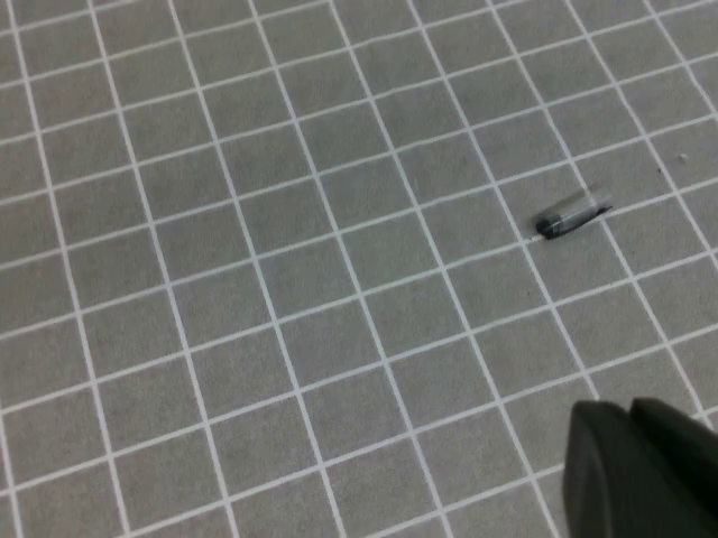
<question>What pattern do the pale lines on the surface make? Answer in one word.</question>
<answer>Grid</answer>
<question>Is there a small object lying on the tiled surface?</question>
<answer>Yes, there is.</answer>
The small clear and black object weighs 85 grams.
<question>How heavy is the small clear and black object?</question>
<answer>It weighs 85 grams.</answer>
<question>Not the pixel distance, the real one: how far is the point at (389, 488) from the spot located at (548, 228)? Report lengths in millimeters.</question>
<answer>191 mm</answer>
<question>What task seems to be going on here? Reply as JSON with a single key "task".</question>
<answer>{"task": "picking up a small object from a tiled surface"}</answer>
